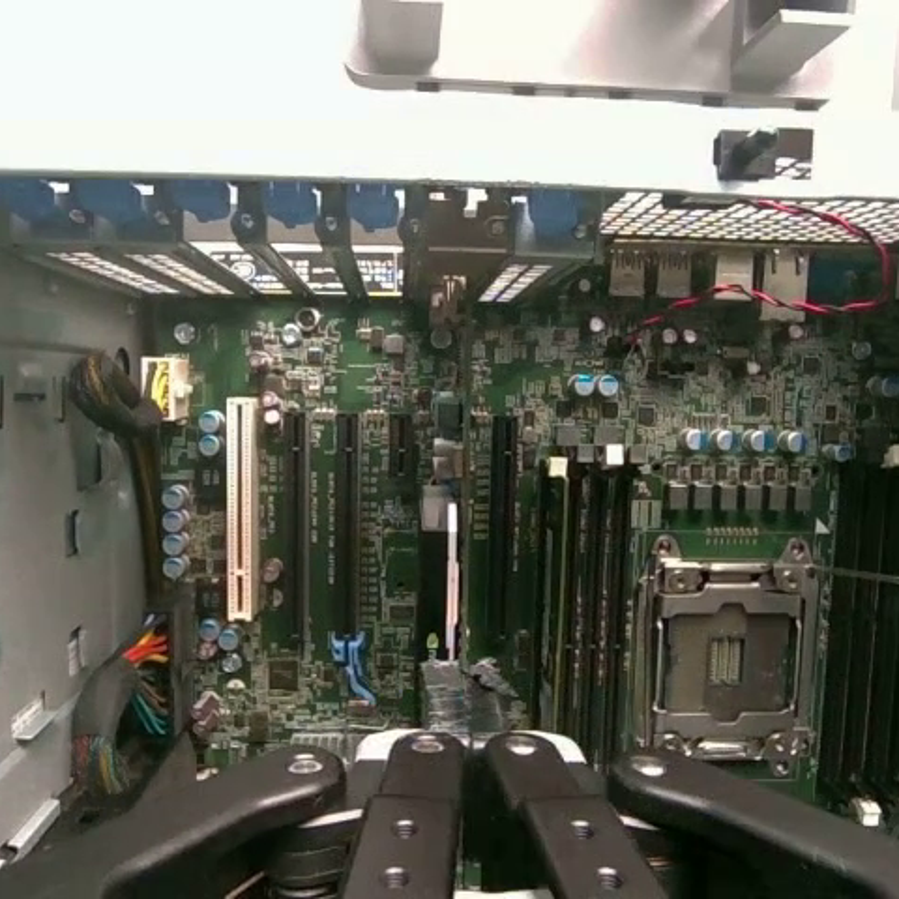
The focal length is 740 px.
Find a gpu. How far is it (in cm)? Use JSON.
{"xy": [452, 564], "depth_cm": 22.4}
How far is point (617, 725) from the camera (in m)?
0.304
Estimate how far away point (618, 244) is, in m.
0.263
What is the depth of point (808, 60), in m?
0.291
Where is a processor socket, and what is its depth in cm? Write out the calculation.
Position in the image: (725, 648)
Edges: (647, 654), (814, 658)
Apparent span = √((814 - 647)² + (658 - 654)²) = 167 px
Real span ≈ 7.2 cm
Depth = focal length × real span / apparent span = 740 × 7.2 / 167 = 31.9 cm
